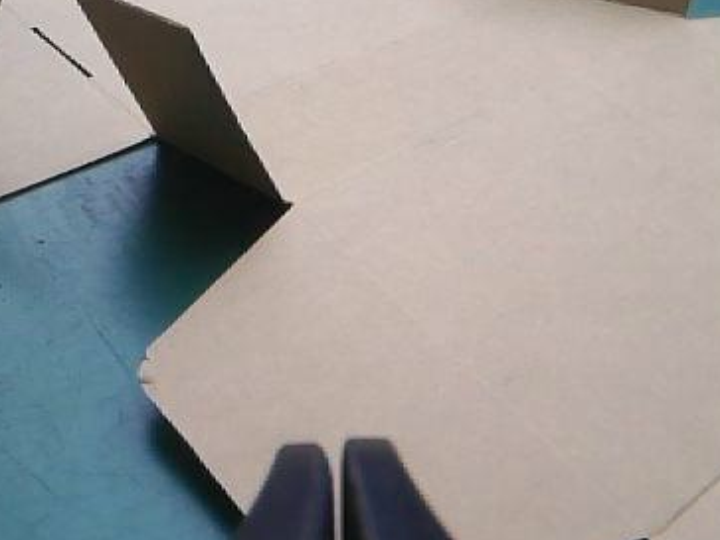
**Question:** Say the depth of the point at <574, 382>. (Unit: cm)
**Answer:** 37.5 cm

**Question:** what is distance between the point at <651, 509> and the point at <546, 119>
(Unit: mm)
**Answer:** 232 mm

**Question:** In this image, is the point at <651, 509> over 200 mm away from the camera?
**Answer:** yes

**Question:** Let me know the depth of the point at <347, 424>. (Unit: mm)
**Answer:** 350 mm

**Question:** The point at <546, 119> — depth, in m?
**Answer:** 0.506 m

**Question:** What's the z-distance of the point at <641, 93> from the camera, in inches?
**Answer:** 20.9 in

